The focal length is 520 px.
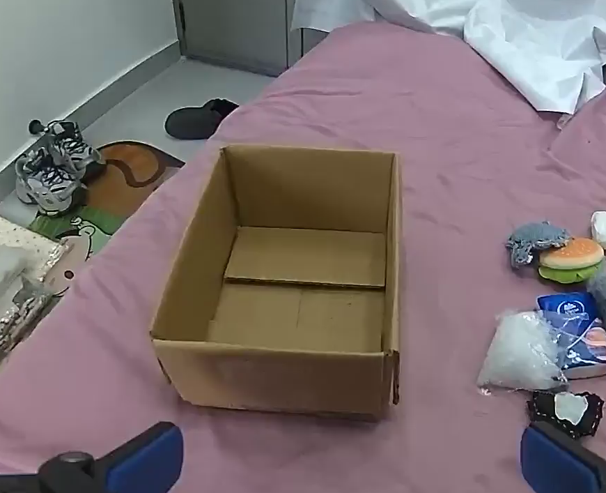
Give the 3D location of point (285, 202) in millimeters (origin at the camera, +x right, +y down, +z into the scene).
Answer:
(-16, -40, 471)

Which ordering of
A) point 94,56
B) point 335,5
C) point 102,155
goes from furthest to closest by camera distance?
point 94,56
point 102,155
point 335,5

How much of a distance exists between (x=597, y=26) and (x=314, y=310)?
0.719 m

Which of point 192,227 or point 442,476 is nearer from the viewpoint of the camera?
point 442,476

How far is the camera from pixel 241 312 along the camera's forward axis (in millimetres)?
432

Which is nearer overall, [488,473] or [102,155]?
[488,473]

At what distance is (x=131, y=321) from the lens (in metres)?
0.426

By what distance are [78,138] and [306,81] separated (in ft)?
2.783

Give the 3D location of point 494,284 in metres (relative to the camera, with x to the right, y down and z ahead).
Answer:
(0.168, 0.031, 0.434)

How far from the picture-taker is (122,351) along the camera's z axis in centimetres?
40.5

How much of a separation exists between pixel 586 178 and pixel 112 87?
4.719 feet

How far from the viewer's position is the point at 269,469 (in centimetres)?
33.5

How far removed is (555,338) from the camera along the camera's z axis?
362mm

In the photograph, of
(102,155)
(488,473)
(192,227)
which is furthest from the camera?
(102,155)

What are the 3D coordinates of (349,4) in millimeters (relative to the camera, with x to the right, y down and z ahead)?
(78, -462, 911)

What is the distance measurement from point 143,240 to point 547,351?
0.375 meters

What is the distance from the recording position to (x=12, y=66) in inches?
46.71

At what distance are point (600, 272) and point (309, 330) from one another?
0.243 m

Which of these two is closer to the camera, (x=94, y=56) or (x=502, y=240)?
(x=502, y=240)

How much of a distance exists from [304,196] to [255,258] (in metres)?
0.071

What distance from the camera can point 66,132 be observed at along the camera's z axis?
127.0 cm

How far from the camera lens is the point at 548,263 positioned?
417 mm

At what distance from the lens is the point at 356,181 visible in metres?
0.442
